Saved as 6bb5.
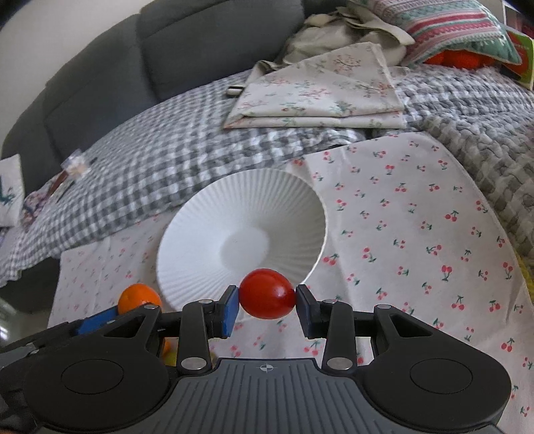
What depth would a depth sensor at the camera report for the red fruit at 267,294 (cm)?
12.9 centimetres
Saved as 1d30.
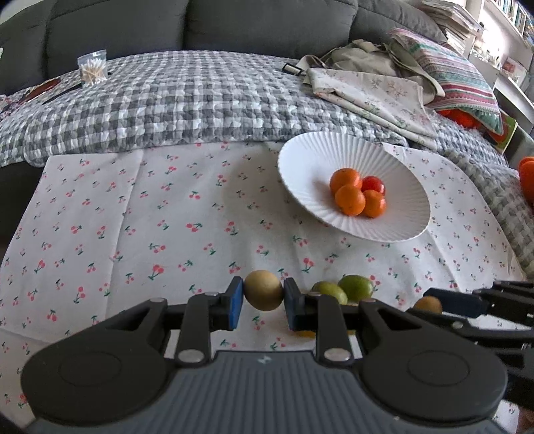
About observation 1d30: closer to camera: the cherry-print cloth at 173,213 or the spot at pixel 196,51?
the cherry-print cloth at 173,213
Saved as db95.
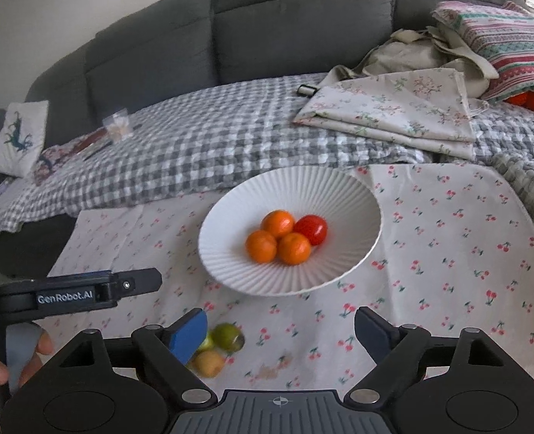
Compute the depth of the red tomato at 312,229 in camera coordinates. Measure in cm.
31.8 centimetres
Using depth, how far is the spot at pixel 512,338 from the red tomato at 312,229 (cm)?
24.7 centimetres
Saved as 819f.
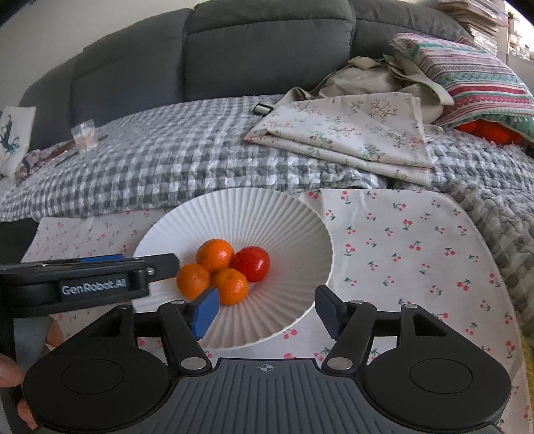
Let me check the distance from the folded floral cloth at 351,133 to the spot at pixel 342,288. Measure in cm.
28.4 centimetres
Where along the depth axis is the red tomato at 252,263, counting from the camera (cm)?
24.2 centimetres
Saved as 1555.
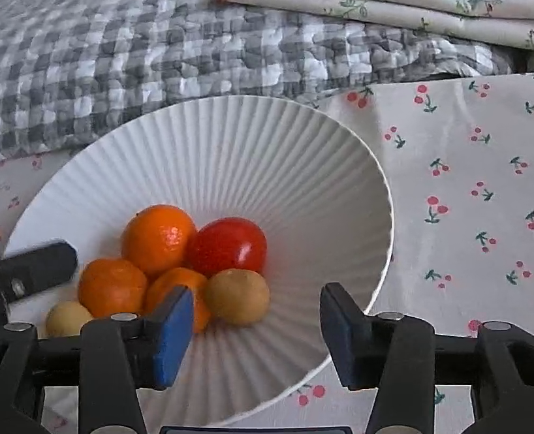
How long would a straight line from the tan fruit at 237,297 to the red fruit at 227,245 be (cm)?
3.2 centimetres
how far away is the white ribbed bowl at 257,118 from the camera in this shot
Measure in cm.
29.4 centimetres
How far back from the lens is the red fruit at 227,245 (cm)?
23.6 centimetres
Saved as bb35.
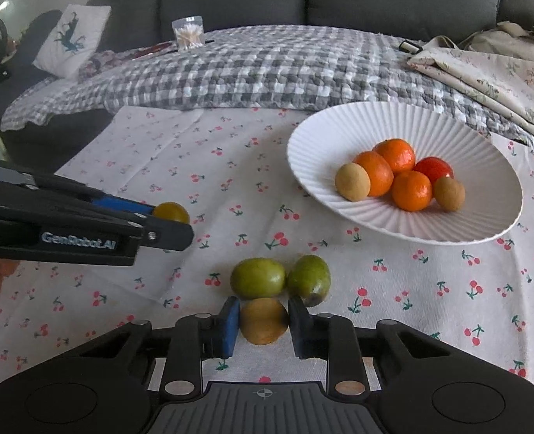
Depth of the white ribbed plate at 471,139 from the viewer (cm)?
24.2 centimetres
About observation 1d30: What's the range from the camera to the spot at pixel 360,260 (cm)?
26.2 centimetres
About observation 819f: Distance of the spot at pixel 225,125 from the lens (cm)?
47.4 centimetres
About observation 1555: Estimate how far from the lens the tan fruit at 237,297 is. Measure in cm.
21.2 centimetres
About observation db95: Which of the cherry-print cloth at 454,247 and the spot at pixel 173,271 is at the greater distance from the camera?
the spot at pixel 173,271
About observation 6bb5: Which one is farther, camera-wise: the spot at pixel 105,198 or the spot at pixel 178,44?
the spot at pixel 178,44
